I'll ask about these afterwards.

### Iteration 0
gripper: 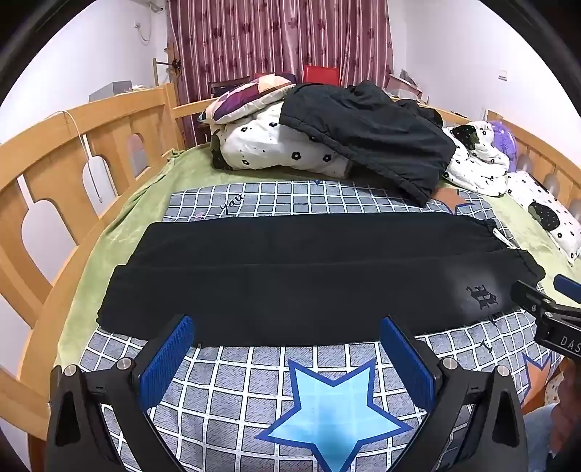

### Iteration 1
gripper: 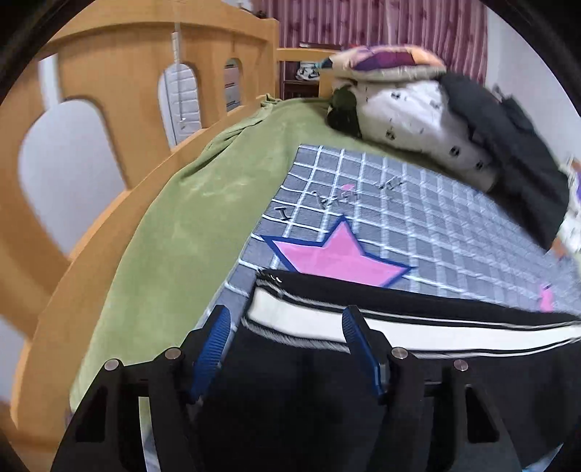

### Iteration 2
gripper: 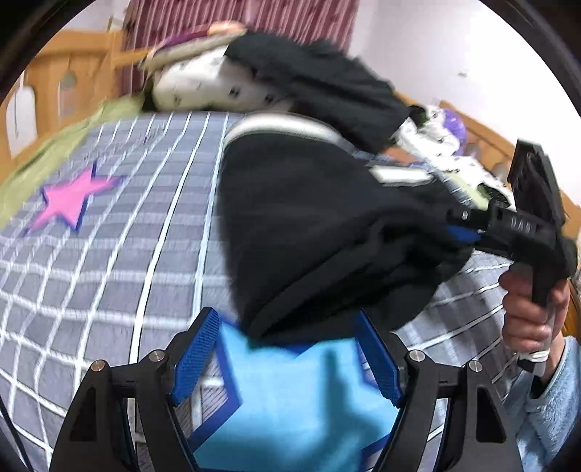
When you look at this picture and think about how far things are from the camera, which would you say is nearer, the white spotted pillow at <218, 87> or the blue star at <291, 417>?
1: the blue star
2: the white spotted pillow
1: the blue star
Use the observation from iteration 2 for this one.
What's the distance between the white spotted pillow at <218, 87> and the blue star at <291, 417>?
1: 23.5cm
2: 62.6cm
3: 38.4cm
2: 62.6cm
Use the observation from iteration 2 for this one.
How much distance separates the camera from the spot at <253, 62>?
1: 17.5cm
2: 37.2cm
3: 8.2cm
2: 37.2cm
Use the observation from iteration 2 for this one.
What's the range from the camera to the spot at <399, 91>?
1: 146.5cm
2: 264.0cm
1: 146.5cm
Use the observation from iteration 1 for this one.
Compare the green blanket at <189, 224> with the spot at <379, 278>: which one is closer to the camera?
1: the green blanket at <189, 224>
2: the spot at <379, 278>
2: the spot at <379, 278>
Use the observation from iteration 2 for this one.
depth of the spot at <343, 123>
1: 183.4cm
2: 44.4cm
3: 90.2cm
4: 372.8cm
2: 44.4cm
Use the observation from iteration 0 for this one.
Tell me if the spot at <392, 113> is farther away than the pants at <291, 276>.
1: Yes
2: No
1: Yes
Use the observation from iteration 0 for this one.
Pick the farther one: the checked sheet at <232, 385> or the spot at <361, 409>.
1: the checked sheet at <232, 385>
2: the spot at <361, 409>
1: the checked sheet at <232, 385>
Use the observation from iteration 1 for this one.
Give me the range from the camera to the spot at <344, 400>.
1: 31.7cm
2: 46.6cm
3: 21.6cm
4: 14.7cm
4: 14.7cm
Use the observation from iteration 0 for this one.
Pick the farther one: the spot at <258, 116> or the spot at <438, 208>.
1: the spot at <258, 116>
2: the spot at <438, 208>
1: the spot at <258, 116>
